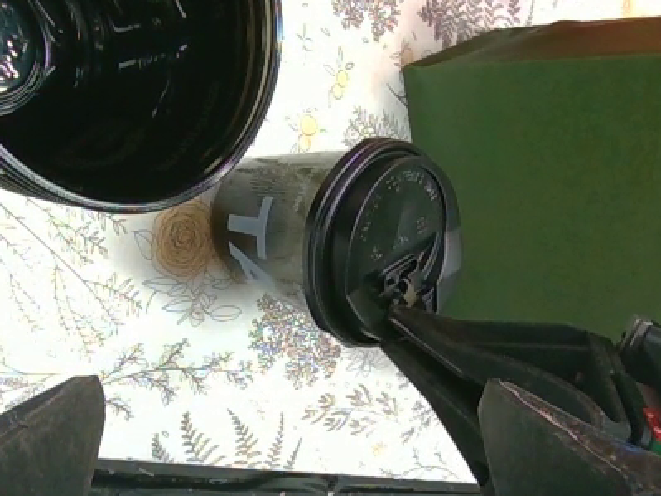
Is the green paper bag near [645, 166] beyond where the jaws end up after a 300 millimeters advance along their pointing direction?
No
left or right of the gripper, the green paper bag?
right
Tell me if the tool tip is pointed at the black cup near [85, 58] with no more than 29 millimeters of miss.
No
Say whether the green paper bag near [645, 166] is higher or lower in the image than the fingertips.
Higher
